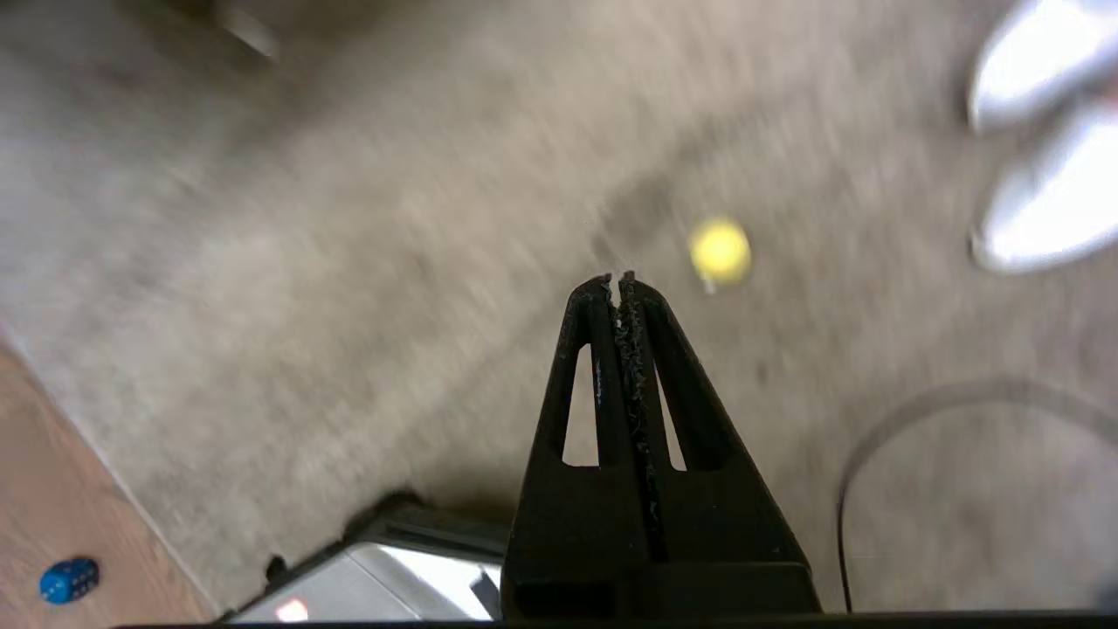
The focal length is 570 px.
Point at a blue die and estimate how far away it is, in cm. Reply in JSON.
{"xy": [68, 581], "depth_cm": 83.0}
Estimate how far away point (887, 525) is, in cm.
64.8
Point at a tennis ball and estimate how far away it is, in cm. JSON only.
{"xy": [720, 252], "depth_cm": 60.8}
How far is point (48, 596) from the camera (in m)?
0.827
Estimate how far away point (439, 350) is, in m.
0.736
